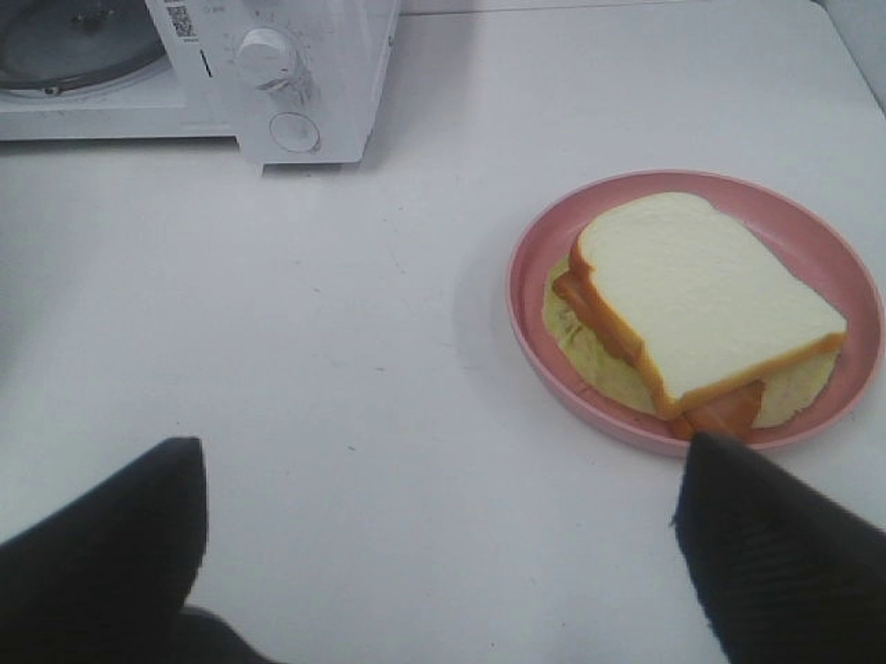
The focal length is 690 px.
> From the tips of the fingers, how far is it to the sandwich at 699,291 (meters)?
About 0.295 m.
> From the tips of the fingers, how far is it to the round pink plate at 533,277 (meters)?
About 0.331 m.
